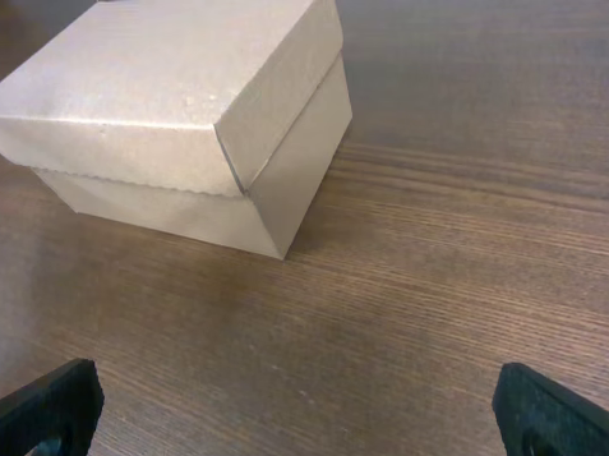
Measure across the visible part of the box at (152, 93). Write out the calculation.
Actual size ≈ 22.0 cm
Edges: (24, 65), (340, 136)
Size in the image = √((340 - 24)² + (136 - 65)²) = 324 px
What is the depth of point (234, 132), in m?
0.185
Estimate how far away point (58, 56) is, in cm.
27.5
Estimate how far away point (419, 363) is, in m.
0.200
